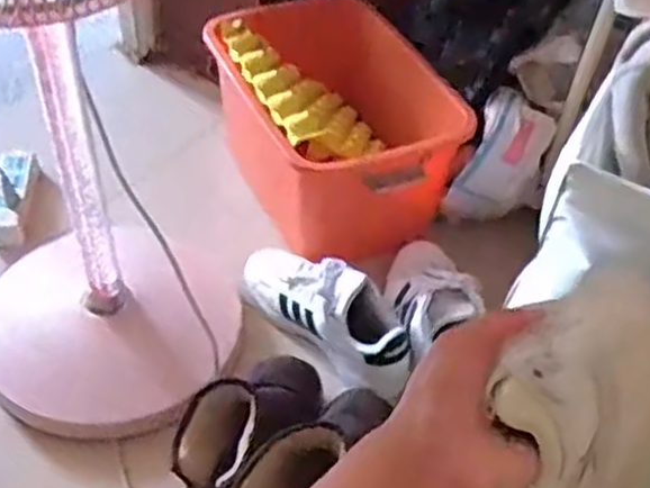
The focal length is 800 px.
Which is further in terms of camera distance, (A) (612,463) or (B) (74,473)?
(B) (74,473)

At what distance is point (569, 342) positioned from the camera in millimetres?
382

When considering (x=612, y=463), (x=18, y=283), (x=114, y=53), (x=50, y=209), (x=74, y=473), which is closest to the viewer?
(x=612, y=463)

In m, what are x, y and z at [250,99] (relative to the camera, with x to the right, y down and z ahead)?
(-0.101, -0.192, 1.108)

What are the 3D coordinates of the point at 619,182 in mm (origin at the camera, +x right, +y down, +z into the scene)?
(245, -50, 674)

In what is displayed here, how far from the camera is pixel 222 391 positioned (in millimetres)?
787

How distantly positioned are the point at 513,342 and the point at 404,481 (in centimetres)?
8.8

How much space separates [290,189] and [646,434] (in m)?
0.73

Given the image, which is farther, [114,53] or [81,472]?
[114,53]

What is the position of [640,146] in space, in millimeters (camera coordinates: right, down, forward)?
(269, -81, 691)

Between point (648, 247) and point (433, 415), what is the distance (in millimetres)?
372

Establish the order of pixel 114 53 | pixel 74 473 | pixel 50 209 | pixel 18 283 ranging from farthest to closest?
pixel 114 53 > pixel 50 209 > pixel 18 283 > pixel 74 473

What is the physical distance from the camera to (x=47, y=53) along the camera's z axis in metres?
0.76

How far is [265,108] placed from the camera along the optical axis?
3.510 ft

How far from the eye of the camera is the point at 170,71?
151.6 cm

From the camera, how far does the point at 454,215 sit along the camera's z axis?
116.1 cm

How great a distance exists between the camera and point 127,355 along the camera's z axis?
3.148 feet

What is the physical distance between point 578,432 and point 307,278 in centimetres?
67.0

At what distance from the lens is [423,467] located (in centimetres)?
37.0

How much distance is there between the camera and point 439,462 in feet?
1.22

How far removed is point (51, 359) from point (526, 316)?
28.39 inches

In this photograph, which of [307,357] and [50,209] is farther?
[50,209]

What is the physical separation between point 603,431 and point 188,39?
1189 millimetres
